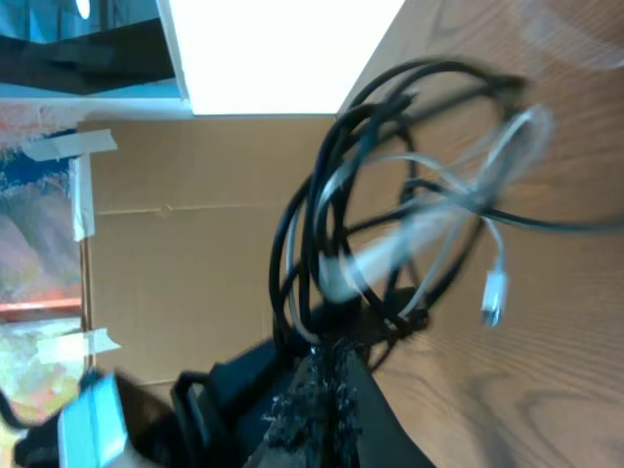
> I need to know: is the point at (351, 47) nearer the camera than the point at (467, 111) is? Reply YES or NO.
NO
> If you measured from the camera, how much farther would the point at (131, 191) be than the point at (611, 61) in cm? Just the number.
65.1
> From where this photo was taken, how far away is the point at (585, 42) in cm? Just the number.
32.9
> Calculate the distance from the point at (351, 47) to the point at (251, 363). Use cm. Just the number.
70.7
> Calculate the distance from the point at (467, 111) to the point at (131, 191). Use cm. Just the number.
75.5
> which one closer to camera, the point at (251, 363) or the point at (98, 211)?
point at (251, 363)
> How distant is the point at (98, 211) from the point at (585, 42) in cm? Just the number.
93.2
